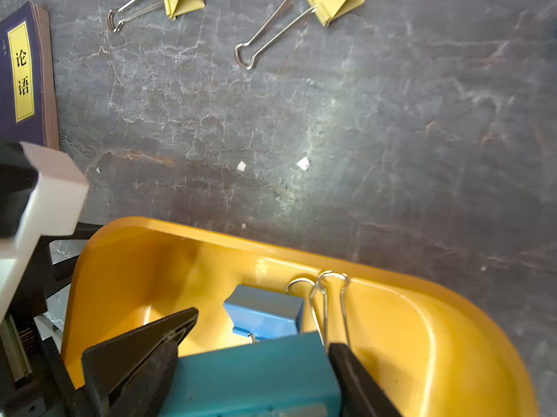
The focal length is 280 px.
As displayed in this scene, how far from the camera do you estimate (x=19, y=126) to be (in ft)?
0.84

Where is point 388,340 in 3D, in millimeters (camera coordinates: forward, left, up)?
(192, -72, -81)

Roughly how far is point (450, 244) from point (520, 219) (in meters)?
0.04

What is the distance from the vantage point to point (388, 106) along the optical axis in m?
0.20

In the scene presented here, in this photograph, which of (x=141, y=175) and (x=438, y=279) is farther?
(x=141, y=175)

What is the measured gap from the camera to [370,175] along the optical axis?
19.9 cm

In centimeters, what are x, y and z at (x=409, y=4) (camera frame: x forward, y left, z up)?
(19.6, -8.8, 12.9)

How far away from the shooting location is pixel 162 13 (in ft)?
0.78

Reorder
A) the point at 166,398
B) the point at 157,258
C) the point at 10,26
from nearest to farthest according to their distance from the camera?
the point at 166,398
the point at 157,258
the point at 10,26

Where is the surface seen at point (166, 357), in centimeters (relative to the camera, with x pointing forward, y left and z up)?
(7.8, 3.3, -4.0)

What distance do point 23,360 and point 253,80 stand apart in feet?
0.70

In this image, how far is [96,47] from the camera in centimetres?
25.1

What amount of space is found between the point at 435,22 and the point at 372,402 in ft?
0.71

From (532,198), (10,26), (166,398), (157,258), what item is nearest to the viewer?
(166,398)

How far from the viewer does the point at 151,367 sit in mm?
72

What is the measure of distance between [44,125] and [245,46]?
208 mm

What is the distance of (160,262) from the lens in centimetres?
22.6

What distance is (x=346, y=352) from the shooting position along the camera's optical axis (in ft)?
0.27

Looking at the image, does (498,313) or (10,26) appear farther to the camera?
(10,26)

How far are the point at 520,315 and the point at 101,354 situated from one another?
9.22 inches

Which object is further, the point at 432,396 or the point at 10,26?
the point at 10,26

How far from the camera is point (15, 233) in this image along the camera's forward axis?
0.328ft

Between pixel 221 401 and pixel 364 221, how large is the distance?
0.15m
